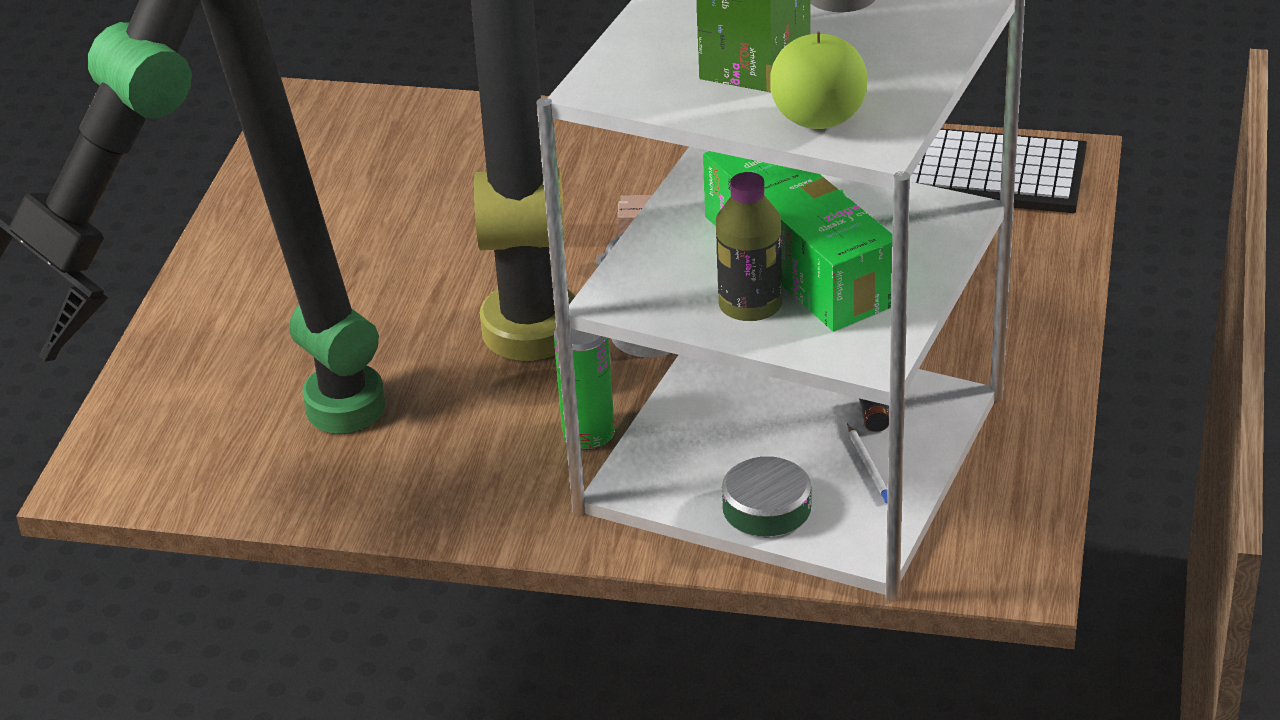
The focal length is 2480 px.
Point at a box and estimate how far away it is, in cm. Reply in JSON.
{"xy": [816, 239], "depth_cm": 220.7}
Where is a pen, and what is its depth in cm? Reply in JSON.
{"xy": [868, 463], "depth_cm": 241.5}
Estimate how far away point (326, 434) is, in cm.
252.5
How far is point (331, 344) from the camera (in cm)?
244.7
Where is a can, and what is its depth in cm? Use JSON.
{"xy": [766, 496], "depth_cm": 234.4}
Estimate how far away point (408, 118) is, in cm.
298.2
